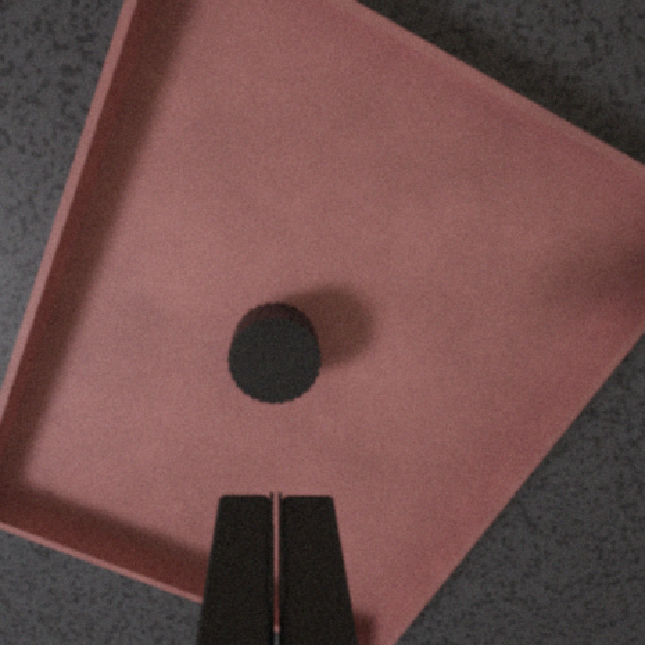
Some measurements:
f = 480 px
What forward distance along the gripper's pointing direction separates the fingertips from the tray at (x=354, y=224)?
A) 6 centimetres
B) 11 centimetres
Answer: B
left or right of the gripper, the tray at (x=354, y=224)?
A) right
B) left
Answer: A
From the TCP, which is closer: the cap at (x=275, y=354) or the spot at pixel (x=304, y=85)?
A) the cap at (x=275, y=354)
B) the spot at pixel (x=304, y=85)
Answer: A
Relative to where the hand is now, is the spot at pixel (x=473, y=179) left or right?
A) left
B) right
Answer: B
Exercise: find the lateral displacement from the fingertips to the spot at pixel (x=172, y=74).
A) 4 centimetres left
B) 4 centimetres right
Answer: A
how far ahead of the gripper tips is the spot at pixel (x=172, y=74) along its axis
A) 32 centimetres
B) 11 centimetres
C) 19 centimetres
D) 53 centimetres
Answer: B
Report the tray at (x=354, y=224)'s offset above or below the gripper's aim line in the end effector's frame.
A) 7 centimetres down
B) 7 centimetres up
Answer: B
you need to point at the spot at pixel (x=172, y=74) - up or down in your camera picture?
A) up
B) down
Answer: A
